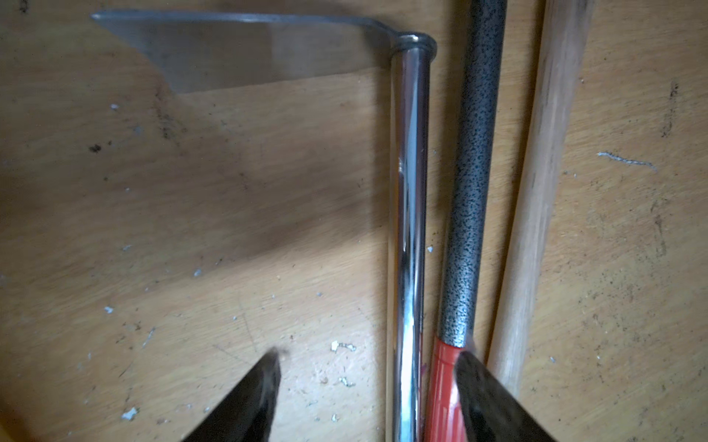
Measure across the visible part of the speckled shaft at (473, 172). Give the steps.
Physical span: about 1.8 cm
Endpoints: (455, 171), (488, 174)
Span in the image = sqrt((488 - 455)^2 + (174 - 171)^2) = 33 px
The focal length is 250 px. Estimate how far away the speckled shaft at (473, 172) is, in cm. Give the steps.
Depth = focal length * physical span / span in the image = 250 * 1.8 / 33 = 13.6 cm
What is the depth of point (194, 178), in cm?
13.0
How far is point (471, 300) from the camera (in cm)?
14.7
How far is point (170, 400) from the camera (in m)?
0.137
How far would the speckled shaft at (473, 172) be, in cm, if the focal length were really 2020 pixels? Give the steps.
Depth = focal length * physical span / span in the image = 2020 * 1.8 / 33 = 110.2 cm
